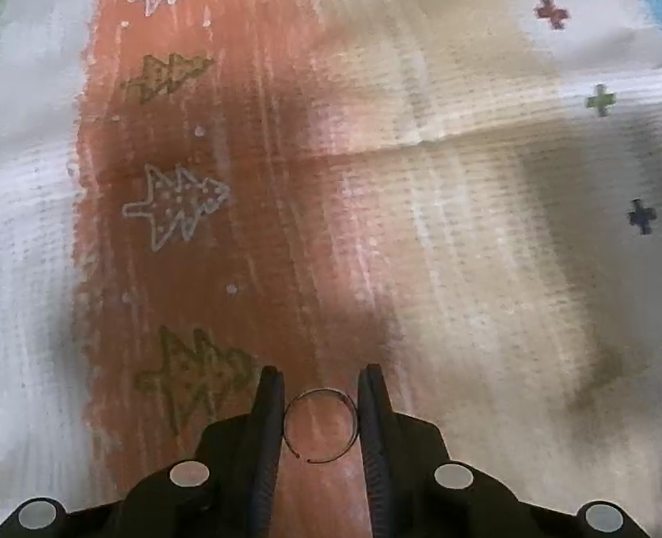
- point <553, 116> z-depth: 192 mm.
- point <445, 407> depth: 161 mm.
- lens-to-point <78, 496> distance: 145 mm.
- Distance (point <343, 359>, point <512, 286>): 68 mm.
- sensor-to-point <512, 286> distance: 174 mm.
